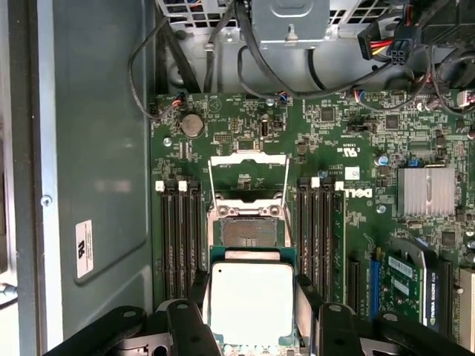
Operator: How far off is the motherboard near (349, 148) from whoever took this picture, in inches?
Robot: roughly 10.5 inches
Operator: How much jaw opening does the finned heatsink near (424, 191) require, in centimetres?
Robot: roughly 4.7 centimetres
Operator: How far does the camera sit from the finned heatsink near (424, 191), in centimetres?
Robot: roughly 25.6 centimetres
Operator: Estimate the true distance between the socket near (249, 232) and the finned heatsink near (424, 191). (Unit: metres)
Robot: roughly 0.159 metres
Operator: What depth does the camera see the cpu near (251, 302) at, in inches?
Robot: roughly 5.8 inches
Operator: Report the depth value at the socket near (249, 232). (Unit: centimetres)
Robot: roughly 26.8 centimetres
